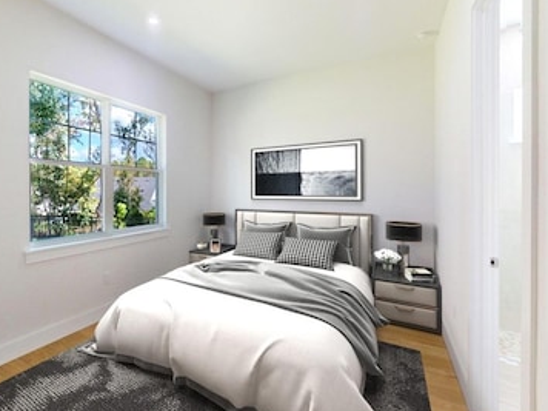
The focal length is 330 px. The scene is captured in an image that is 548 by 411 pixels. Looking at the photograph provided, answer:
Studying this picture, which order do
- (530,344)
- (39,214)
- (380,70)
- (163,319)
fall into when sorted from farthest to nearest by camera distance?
(380,70) → (39,214) → (163,319) → (530,344)

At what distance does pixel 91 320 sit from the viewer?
2877 millimetres

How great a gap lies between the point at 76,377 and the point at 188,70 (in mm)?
3138

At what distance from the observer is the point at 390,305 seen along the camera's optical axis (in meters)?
3.10

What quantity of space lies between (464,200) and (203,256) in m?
2.76

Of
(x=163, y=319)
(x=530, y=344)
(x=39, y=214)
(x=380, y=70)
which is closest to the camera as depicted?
(x=530, y=344)

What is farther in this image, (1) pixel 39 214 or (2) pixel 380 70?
(2) pixel 380 70

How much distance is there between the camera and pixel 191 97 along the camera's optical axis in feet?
13.3

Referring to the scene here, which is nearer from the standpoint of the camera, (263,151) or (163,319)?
(163,319)

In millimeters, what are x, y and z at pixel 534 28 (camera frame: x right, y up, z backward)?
(822, 572, -1102)

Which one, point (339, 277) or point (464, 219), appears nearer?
point (464, 219)

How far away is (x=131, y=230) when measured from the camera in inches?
133

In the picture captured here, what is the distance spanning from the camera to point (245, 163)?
13.9ft

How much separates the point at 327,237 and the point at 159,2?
101 inches

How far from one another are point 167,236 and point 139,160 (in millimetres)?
921

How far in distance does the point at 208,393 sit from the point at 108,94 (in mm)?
2643

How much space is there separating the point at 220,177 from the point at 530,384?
3729mm

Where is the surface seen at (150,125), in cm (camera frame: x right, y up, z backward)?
(-145, 93, -361)

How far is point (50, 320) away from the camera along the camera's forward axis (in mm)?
2555

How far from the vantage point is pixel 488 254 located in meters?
1.93

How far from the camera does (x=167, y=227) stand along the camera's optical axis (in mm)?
3743

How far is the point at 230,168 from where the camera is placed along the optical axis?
4336mm

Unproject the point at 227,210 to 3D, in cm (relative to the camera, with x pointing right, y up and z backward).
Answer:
(-67, -4, -438)
